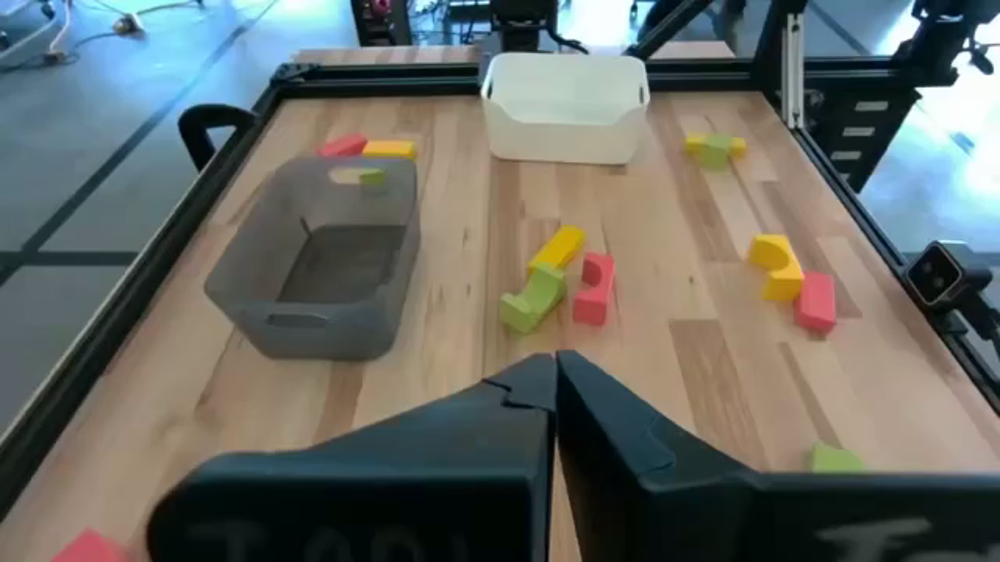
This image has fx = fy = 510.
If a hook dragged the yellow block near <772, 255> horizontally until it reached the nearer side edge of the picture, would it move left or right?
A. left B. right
B.
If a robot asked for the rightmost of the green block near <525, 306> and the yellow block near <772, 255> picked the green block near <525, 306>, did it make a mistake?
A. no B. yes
B.
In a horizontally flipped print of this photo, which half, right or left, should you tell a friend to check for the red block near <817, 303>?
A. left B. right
A.
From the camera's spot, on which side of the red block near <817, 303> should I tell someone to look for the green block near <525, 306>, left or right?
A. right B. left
B.
